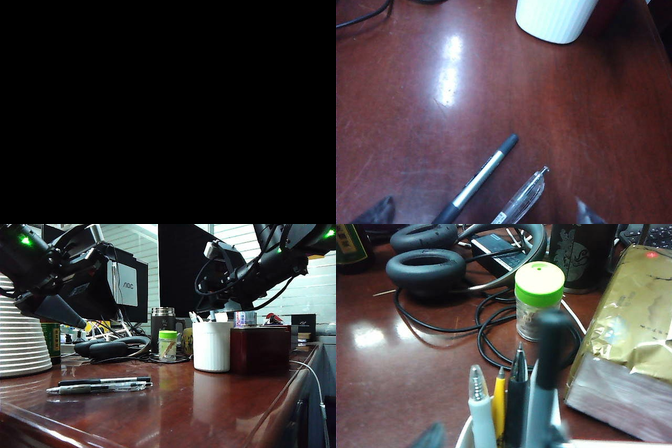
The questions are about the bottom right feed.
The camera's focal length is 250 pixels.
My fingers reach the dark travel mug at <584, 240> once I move 8.2 cm to the right, 1.2 cm up and 26.1 cm forward.
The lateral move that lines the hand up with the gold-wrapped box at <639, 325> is 9.7 cm to the right.
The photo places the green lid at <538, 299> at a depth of 24.8 cm.
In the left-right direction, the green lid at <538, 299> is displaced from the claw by 2.4 cm to the right.
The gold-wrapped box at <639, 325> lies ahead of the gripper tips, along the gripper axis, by 10.5 cm.
